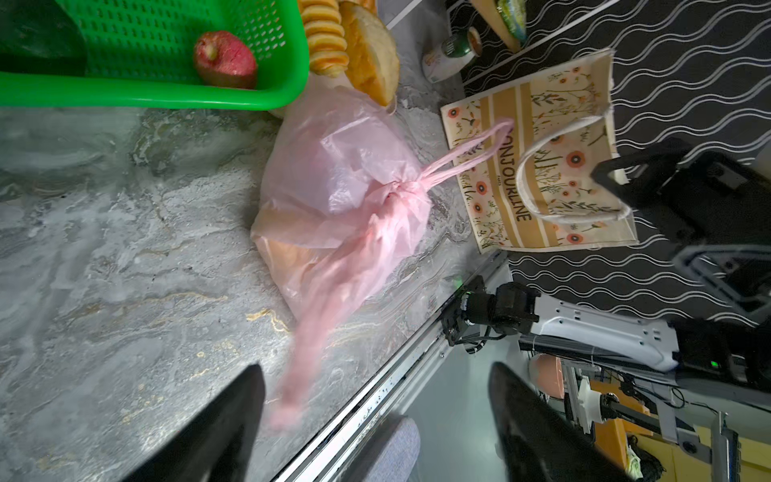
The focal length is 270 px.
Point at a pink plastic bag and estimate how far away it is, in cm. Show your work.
Location: (341, 219)
Edges: (264, 176), (391, 271)
Size in pixels = sqrt((391 - 264)^2 + (271 - 176)^2) = 159 px
Physical size: about 15.7 cm
Depth = focal length * physical size / size in pixels = 270 * 15.7 / 159 = 26.7 cm
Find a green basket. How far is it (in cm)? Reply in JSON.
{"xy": [140, 35], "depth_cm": 25.5}
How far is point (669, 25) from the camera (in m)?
0.511
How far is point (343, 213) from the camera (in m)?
0.247
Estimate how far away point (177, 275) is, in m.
0.261
